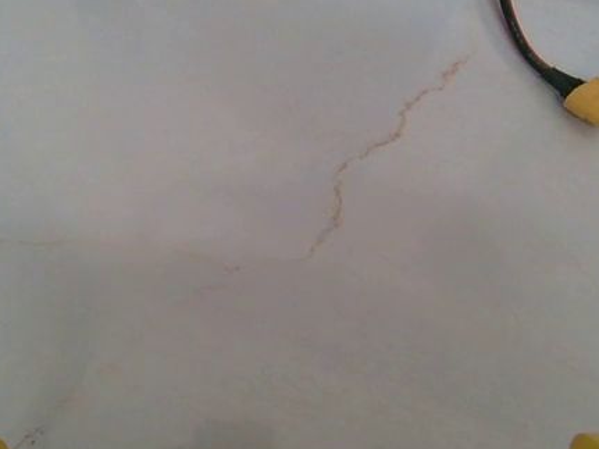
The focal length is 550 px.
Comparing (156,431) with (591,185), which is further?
(591,185)

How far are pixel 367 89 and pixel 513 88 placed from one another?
5.3 centimetres

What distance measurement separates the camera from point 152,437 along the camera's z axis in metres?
0.14

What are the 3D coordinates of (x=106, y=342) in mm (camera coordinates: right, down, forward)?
(-52, 32, 143)

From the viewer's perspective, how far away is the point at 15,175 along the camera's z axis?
0.16 metres

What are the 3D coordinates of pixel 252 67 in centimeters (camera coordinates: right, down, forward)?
(-1.6, -5.2, 18.6)

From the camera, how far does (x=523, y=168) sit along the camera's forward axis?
184 mm

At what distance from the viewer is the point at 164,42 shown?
185 mm

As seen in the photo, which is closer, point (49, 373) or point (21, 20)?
point (49, 373)

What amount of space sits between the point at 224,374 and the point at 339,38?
0.402ft

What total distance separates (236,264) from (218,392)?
0.119ft

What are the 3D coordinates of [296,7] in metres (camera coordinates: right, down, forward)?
(-0.001, -0.077, 0.199)

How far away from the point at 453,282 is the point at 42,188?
0.409 feet

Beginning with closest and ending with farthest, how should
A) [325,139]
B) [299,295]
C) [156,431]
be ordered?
[156,431] → [299,295] → [325,139]

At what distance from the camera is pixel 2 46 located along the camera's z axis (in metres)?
0.18

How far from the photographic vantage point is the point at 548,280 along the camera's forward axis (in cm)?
16.9

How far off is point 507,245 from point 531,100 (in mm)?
58

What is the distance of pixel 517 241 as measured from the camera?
17.3 centimetres

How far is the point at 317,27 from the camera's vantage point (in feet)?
0.65

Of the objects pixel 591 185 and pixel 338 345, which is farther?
pixel 591 185

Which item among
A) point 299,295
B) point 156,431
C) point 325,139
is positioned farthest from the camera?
point 325,139

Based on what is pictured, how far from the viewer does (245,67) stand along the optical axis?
0.19 metres

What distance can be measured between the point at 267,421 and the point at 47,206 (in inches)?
3.45
